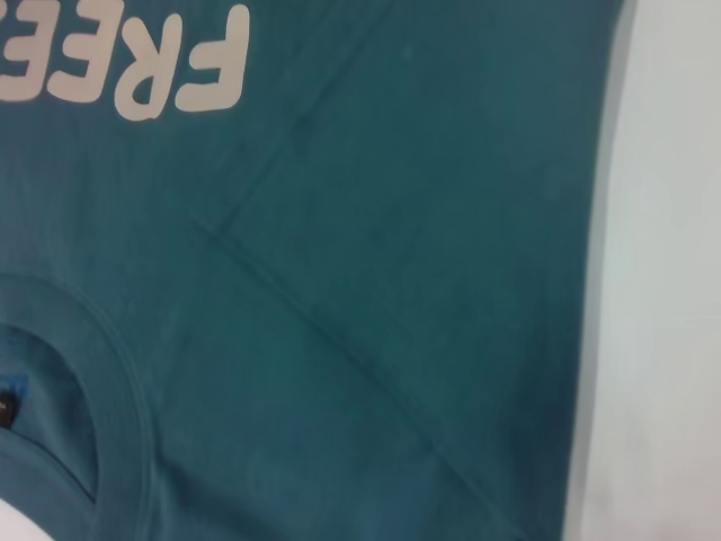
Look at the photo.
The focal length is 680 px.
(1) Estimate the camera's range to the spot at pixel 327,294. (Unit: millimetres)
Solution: approx. 269 mm
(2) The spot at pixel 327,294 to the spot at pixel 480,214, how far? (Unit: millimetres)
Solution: approx. 67 mm
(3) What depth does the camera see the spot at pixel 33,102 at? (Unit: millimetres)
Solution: approx. 347 mm
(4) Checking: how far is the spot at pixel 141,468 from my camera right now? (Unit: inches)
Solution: approx. 11.2 in
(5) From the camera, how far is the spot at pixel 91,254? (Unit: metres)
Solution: approx. 0.315 m
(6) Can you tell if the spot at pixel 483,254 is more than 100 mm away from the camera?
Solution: yes
